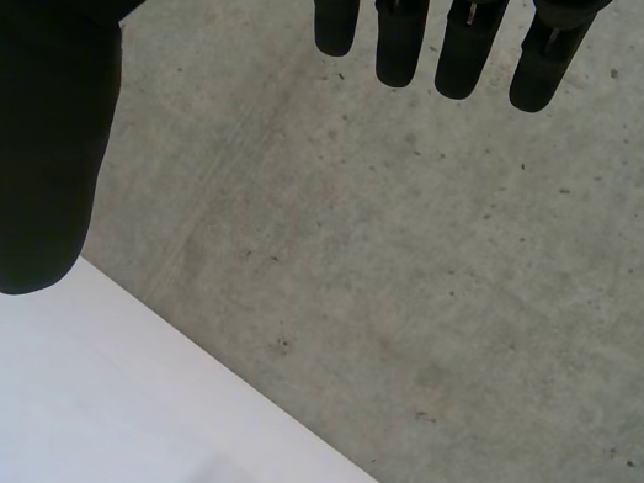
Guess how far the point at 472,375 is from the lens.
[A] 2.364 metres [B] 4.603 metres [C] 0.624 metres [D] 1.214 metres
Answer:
[C] 0.624 metres
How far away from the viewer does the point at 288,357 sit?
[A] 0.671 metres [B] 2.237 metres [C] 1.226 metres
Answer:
[A] 0.671 metres
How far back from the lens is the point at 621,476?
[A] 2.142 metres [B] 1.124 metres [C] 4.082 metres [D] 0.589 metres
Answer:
[D] 0.589 metres
